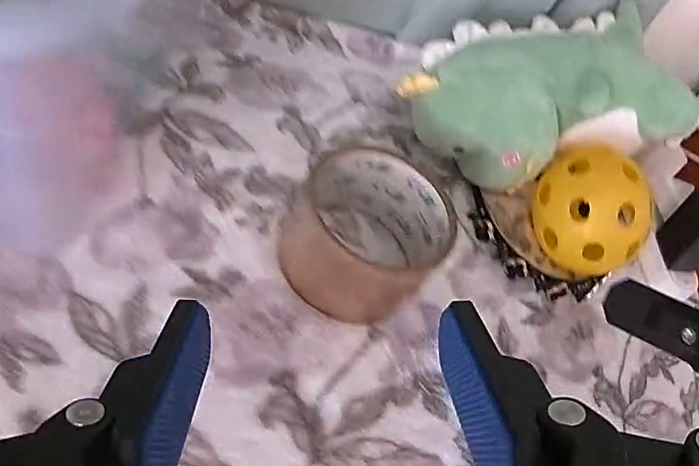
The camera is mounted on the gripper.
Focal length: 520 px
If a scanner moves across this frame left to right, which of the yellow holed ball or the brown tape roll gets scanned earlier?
the brown tape roll
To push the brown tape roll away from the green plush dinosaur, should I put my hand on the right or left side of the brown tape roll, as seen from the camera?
right
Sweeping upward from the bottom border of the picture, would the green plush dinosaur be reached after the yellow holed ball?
yes
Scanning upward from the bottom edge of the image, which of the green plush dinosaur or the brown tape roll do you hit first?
the brown tape roll
